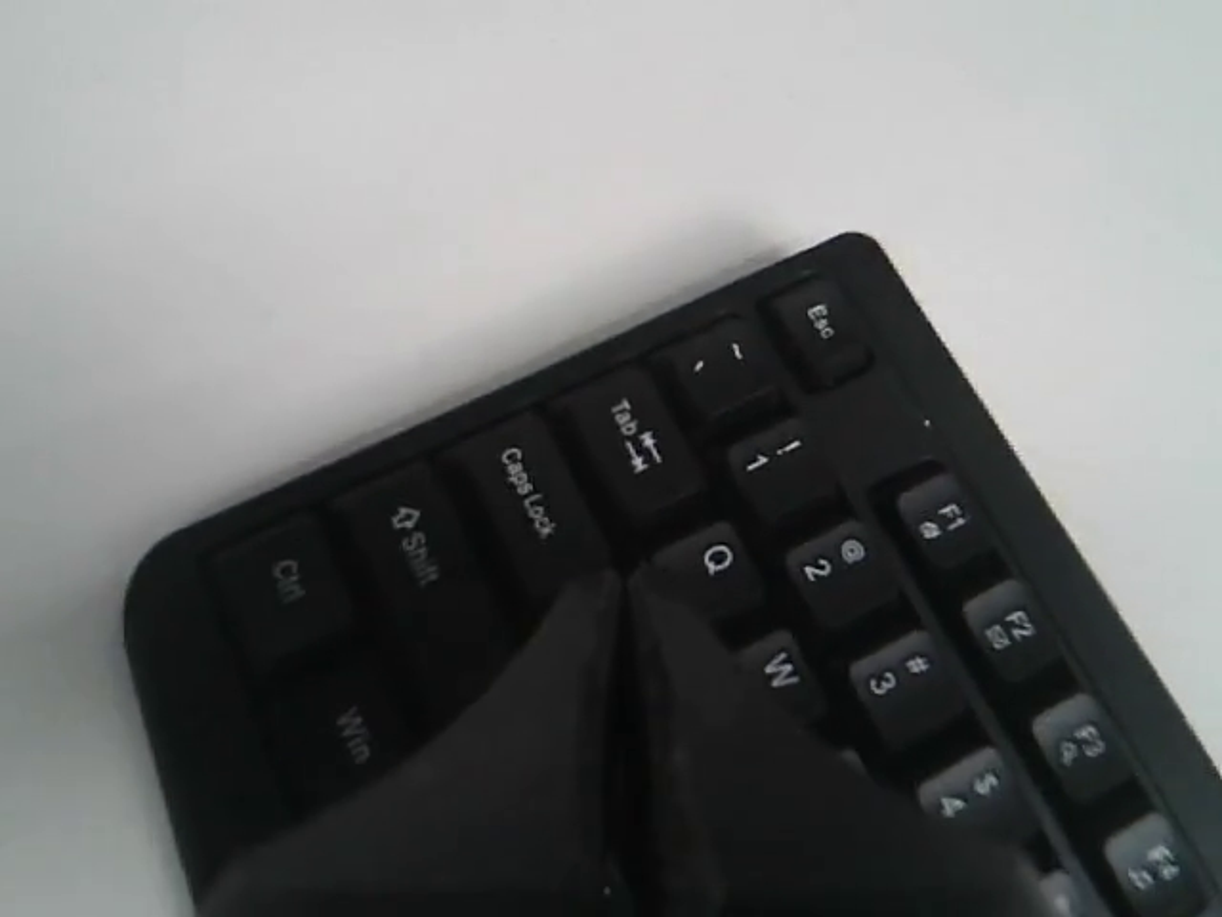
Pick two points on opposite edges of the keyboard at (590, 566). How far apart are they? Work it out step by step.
Real span ≈ 14.9 cm
Edges: (145, 557), (1093, 578)
Span in pixels = √((1093 - 145)² + (578 - 557)²) = 948 px
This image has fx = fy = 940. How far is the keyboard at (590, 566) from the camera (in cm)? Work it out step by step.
Distance = focal length · real span / span in pixels = 940 · 14.9 / 948 = 14.8 cm
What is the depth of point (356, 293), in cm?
17.6
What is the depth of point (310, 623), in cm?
14.0
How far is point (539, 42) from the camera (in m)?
0.196
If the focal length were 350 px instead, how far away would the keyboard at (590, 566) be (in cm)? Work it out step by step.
Distance = focal length · real span / span in pixels = 350 · 14.9 / 948 = 5.5 cm
